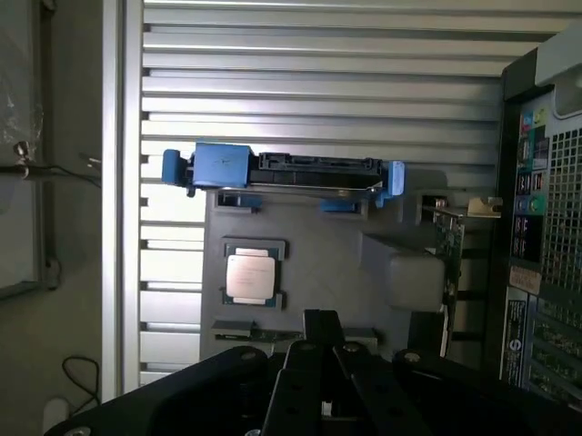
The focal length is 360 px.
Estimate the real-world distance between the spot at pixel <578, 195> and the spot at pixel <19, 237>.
1304 millimetres.
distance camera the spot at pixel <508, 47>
319 millimetres.
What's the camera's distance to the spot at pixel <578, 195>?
238 millimetres.
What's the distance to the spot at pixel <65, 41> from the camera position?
1144 millimetres.
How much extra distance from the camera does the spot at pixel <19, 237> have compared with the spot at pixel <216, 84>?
735 millimetres.
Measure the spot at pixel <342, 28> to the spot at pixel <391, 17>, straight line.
45 millimetres.
